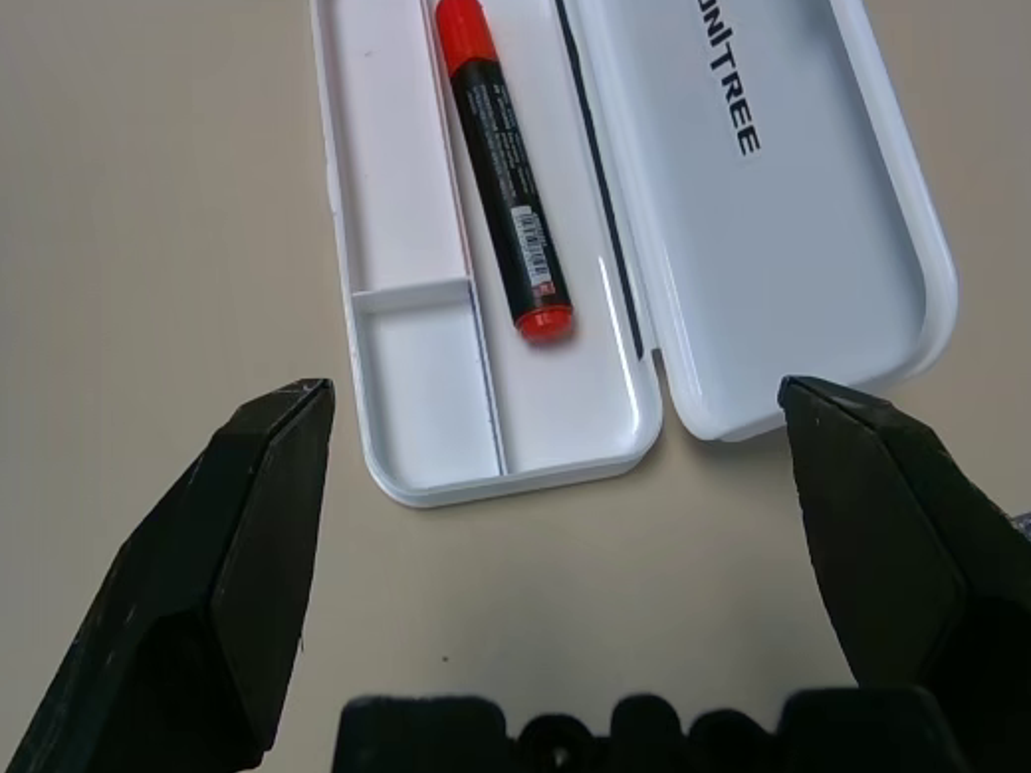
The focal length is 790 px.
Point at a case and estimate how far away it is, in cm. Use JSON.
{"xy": [748, 234], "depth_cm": 19.6}
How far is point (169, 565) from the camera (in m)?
0.079
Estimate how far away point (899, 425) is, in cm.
9.7
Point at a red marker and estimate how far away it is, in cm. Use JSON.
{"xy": [532, 274], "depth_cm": 22.7}
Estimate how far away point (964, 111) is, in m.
0.272
